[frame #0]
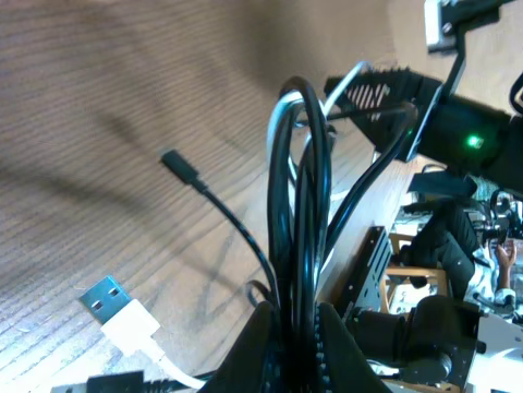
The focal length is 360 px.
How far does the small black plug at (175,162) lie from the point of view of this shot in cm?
27.2
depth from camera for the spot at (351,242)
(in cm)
52.7
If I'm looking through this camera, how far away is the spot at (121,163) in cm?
23.9
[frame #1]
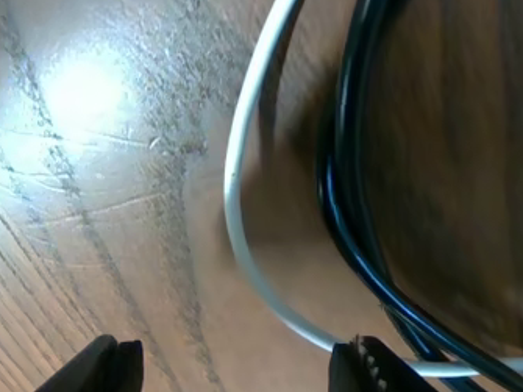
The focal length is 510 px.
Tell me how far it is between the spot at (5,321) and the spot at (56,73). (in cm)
8.2
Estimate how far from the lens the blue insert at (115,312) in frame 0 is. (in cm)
23.1
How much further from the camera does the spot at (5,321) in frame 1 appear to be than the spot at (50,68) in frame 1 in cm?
4.6
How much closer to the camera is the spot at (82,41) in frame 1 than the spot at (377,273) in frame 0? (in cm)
45.9
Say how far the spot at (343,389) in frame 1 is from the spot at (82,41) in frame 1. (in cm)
8.2
